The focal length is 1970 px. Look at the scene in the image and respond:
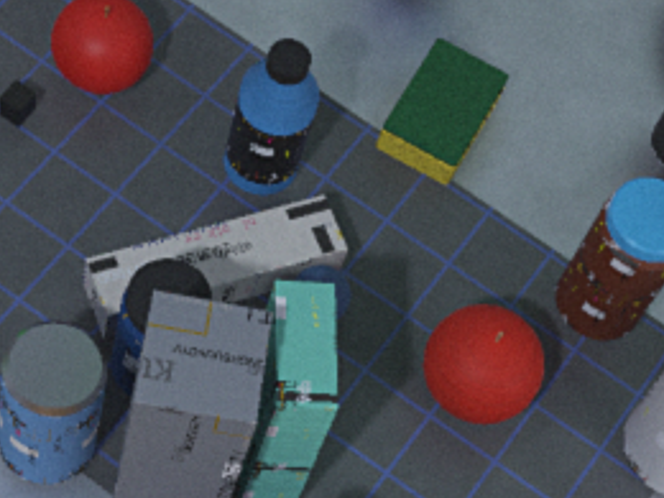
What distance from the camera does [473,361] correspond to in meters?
1.328

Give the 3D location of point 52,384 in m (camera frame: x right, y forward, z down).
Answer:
(-0.173, 1.212, 0.084)

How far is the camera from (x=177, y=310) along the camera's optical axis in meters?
1.161

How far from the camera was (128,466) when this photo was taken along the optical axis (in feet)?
3.977

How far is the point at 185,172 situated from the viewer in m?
1.443

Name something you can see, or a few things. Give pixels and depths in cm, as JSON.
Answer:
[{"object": "can", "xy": [49, 402], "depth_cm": 120.6}]

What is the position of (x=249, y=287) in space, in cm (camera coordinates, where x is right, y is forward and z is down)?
(-5.9, 138.6, 2.7)

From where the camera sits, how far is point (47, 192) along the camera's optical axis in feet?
4.642

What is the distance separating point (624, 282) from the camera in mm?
1353

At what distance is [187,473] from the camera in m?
1.212

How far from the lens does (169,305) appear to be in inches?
45.73
